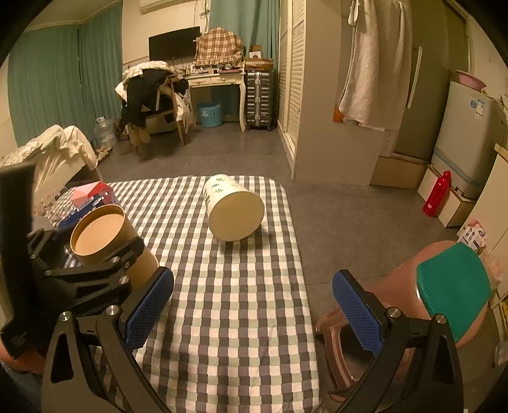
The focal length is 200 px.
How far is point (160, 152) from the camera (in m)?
1.802
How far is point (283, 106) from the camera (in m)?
1.867
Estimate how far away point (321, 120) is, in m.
1.032
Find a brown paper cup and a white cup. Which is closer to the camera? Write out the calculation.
Brown paper cup: at (104, 230), depth ≈ 15.8 cm
White cup: at (235, 211), depth ≈ 23.5 cm
Comparison: 15.8 < 23.5
Answer: brown paper cup
